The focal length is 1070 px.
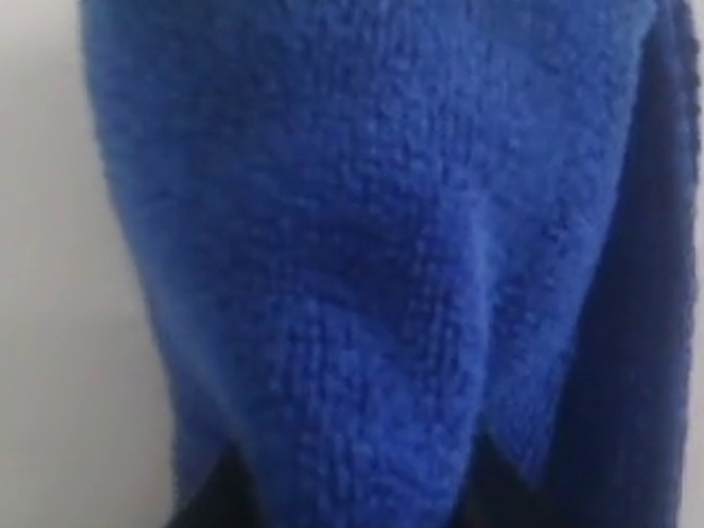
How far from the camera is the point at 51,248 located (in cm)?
14.9

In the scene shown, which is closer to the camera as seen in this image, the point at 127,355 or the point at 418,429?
the point at 418,429

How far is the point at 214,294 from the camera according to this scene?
102 mm

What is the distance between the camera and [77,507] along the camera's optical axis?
0.147 metres

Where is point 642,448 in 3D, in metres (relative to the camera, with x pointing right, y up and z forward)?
(0.039, -0.025, 0.145)

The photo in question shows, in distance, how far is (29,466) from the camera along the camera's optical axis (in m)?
0.147

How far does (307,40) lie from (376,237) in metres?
0.019

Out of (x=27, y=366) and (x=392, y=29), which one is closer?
(x=392, y=29)

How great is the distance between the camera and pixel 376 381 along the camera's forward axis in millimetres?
99

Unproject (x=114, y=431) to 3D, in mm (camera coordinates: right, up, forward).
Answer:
(-33, -23, 149)

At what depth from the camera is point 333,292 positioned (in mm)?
100

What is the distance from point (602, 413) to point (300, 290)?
60mm

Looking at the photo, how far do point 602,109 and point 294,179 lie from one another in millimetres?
37

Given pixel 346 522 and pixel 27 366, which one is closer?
pixel 346 522

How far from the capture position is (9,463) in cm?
14.6

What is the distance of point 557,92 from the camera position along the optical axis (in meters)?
0.111

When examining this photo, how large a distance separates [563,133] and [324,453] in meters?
0.042

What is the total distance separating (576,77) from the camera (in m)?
0.112

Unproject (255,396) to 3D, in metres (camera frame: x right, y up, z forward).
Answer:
(-0.009, -0.012, 0.100)
